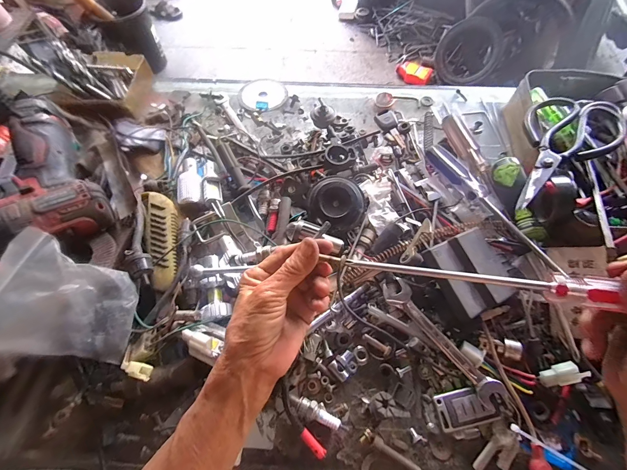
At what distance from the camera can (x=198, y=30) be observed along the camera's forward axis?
2165 mm

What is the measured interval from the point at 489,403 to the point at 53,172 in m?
0.501

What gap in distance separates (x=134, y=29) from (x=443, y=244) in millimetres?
2232

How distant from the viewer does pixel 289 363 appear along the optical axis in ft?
0.829

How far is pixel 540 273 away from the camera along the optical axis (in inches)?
12.17

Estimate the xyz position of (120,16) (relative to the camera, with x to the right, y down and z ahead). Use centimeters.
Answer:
(-110.2, -124.6, 171.5)

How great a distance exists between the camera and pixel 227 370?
0.765ft

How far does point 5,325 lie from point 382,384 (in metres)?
0.328

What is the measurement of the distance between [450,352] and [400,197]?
0.185 metres

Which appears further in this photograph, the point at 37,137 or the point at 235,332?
the point at 37,137

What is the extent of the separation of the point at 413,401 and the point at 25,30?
7.267 feet

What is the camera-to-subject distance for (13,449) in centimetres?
26.2

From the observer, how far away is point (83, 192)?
30.4 cm

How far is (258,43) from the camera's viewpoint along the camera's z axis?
2.134 m

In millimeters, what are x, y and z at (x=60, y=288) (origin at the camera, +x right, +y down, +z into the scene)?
(-213, 45, 253)

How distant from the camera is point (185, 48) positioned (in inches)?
81.48

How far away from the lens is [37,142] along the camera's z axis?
334 mm

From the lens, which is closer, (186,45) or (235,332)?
(235,332)

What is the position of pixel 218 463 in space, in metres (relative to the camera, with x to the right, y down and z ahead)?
(-0.075, 0.180, 0.237)

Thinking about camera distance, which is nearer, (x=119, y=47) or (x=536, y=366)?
(x=536, y=366)

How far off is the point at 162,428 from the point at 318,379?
0.148 meters

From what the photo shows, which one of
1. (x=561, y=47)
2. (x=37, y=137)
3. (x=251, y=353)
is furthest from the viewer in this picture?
(x=561, y=47)

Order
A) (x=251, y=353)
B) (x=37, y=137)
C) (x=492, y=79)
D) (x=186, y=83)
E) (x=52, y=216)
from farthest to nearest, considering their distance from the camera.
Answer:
(x=492, y=79) → (x=186, y=83) → (x=37, y=137) → (x=52, y=216) → (x=251, y=353)
